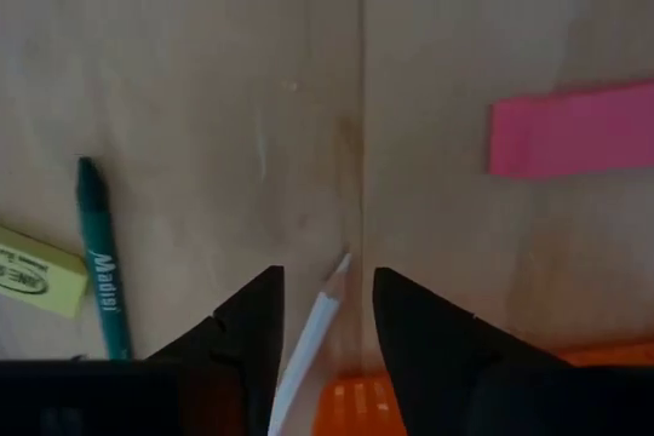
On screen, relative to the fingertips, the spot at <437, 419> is lower.
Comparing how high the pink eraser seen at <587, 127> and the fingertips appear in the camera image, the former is higher.
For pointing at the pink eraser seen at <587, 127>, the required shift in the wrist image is up.
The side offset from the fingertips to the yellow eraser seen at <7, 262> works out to 0.10 m left.
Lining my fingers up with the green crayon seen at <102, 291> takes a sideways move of 0.07 m left.
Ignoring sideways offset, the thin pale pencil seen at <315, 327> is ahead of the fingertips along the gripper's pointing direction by 0.02 m.
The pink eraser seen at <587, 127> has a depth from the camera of 0.10 m.
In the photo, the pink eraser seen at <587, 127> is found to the right of the gripper.
